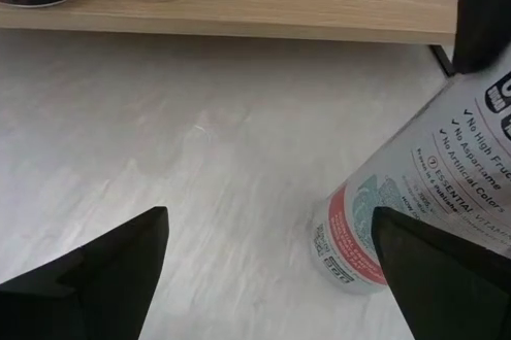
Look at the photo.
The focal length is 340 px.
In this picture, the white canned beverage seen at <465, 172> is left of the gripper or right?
right
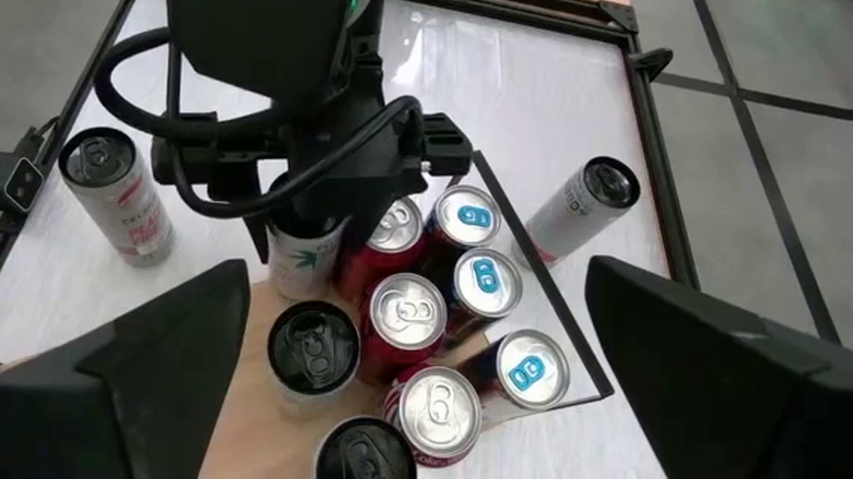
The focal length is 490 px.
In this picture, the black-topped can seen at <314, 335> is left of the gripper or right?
left
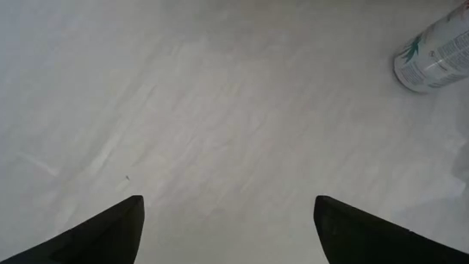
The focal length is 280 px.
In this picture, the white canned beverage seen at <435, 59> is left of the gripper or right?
right
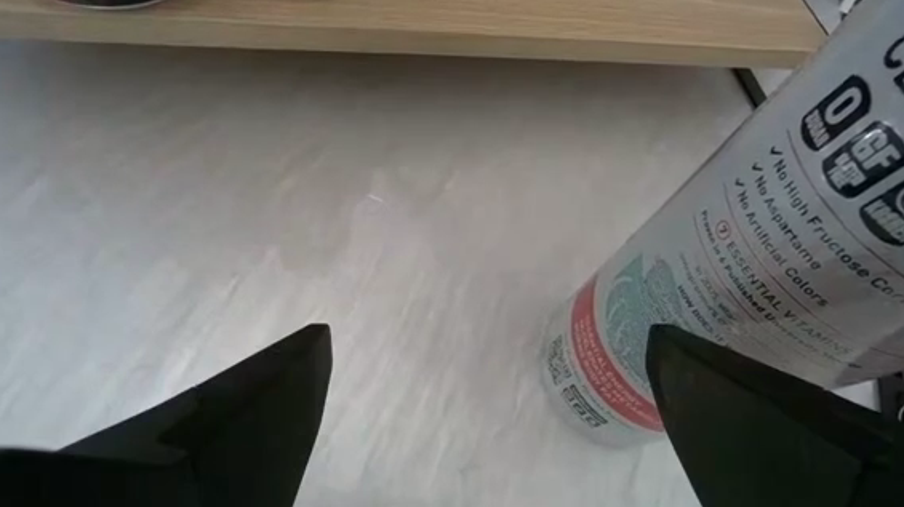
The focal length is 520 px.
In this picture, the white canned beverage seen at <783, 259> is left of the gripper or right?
right
